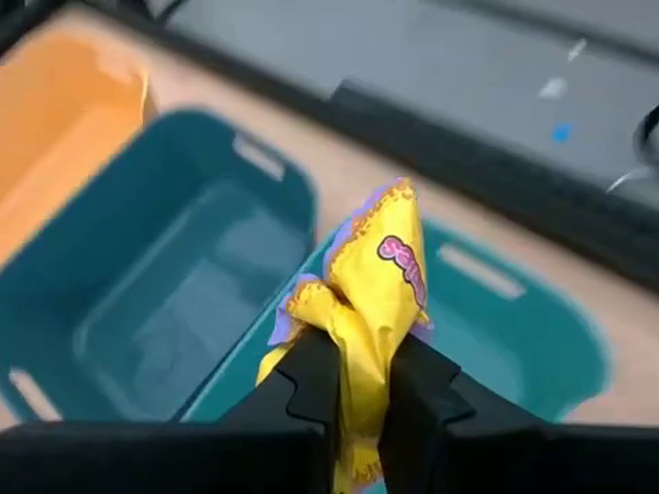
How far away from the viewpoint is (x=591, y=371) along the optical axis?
20.3cm

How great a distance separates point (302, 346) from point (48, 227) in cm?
25.7

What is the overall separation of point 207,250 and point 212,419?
0.143m

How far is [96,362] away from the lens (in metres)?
0.310

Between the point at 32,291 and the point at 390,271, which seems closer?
the point at 390,271

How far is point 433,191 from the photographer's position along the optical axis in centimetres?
32.9

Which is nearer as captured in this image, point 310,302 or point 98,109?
point 310,302

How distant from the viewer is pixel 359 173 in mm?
345

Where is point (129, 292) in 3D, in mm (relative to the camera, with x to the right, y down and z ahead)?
(-151, 35, 329)

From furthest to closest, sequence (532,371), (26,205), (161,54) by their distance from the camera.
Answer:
(161,54) → (26,205) → (532,371)

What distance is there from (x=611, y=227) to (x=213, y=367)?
271 millimetres

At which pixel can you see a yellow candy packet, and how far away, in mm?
[370, 281], 90 mm

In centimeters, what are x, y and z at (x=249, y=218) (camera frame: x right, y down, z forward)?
(-6.2, -2.1, 33.9)

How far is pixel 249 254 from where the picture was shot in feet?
1.074

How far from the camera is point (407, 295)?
90 mm

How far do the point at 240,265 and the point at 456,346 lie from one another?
6.24 inches

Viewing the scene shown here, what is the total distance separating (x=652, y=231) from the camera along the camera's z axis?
29.2cm

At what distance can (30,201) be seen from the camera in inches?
15.02
